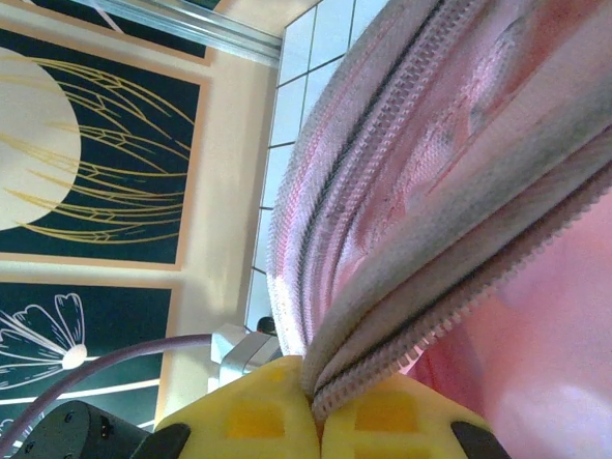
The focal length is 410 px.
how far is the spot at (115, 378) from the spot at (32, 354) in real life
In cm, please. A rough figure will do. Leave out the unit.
13
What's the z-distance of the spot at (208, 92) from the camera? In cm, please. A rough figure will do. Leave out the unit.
69
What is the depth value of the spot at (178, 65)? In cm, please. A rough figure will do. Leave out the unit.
67
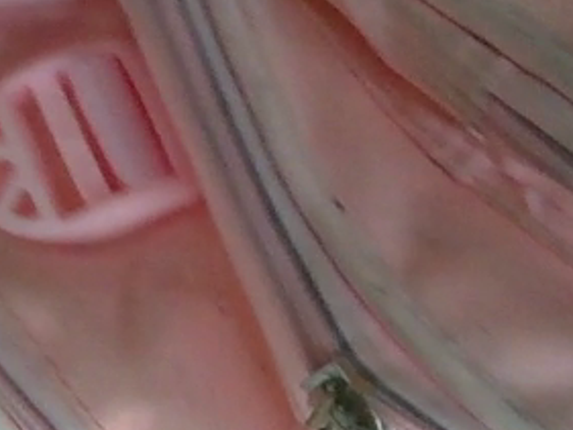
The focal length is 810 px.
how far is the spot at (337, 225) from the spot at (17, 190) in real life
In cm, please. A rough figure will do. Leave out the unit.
6
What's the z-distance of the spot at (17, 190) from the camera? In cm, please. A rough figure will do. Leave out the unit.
15
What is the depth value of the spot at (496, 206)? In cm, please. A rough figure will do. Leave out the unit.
14
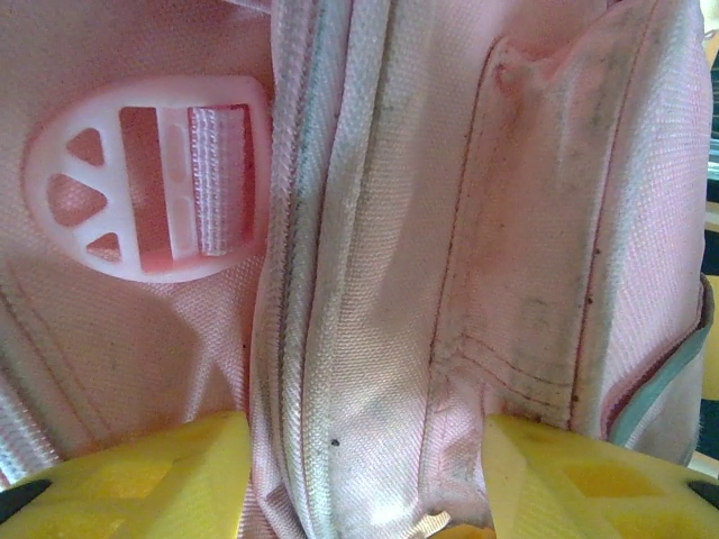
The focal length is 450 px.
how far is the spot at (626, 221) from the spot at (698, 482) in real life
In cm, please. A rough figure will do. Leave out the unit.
4
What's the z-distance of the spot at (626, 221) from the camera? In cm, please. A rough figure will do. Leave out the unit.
8
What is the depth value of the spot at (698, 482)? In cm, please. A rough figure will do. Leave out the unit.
6
